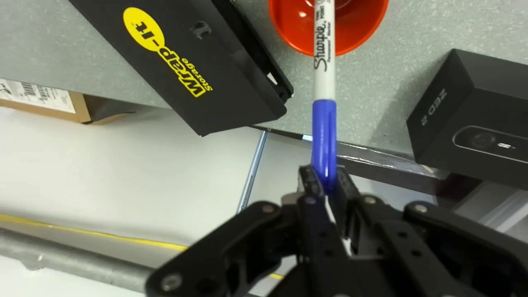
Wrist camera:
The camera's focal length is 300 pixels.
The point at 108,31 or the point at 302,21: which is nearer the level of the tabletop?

The point at 108,31

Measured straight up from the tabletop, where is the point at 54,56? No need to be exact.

0 cm

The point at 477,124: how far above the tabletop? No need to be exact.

8 cm

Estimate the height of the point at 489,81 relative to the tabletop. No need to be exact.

6 cm

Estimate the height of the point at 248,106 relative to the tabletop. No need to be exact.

6 cm

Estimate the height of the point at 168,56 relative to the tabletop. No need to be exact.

4 cm

